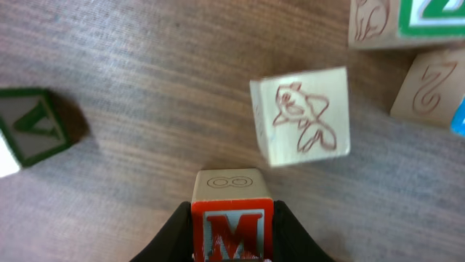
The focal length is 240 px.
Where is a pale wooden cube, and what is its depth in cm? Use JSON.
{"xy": [299, 100], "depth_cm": 8.0}
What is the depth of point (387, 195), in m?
0.12
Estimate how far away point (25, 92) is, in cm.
9.3
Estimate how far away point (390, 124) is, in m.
0.11
